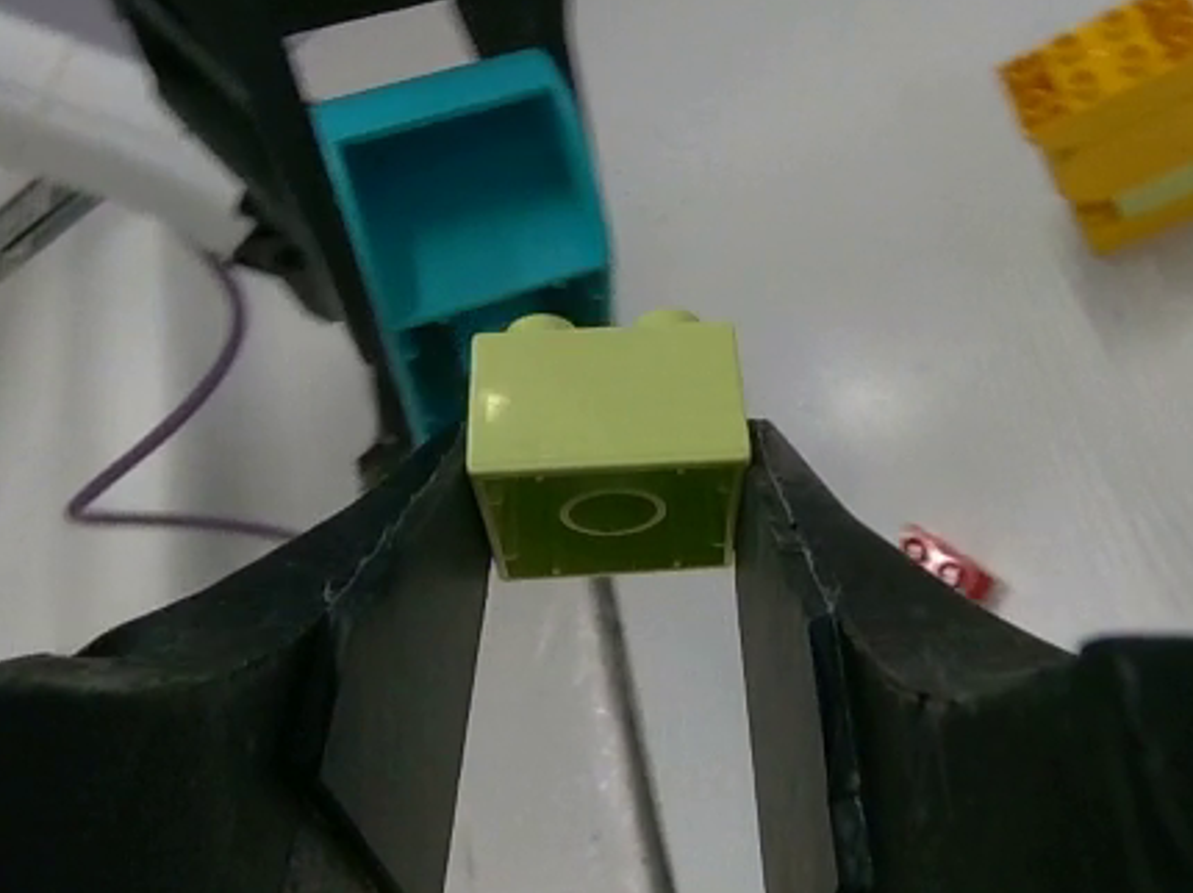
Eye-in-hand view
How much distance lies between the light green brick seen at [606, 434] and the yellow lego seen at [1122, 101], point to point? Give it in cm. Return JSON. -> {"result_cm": 28.0}
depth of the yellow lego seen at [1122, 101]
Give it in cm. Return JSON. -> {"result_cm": 34.3}
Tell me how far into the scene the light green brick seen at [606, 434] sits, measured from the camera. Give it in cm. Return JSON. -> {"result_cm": 12.3}
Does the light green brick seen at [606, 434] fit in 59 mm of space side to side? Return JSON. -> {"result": true}
